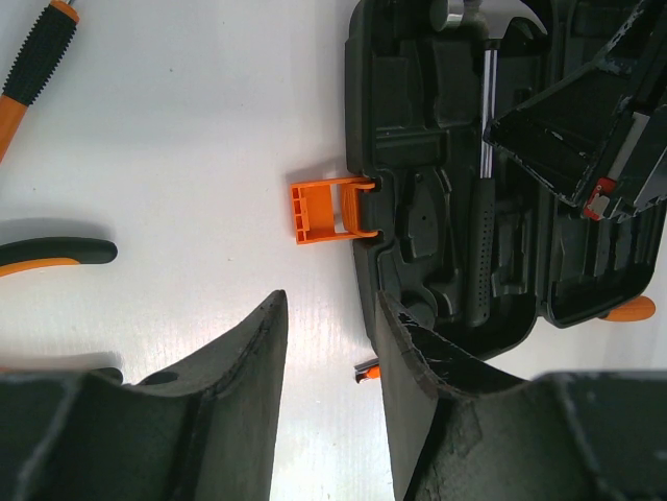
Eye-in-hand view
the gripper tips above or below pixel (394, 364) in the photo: above
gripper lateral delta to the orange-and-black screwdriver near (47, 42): 120 millimeters to the left
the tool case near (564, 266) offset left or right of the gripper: 198 millimeters to the right
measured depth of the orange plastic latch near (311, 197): 242 millimeters
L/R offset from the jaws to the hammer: 102 millimeters to the right
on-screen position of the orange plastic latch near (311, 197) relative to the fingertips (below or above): above
